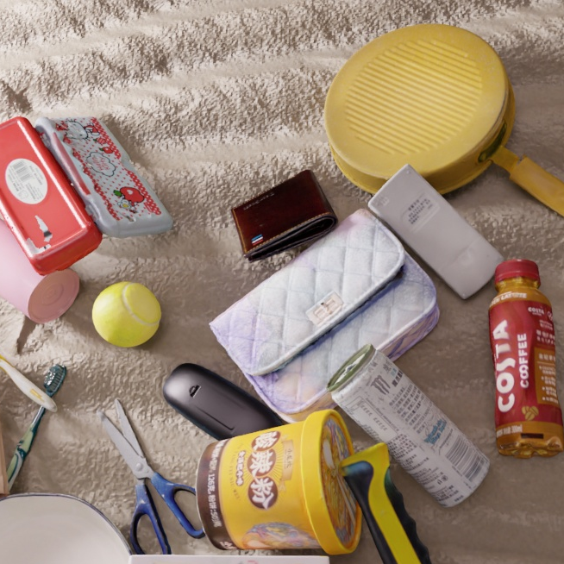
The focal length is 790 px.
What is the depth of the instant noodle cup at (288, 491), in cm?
67.2
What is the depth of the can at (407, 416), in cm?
66.9
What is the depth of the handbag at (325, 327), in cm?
74.0
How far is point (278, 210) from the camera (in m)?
0.778
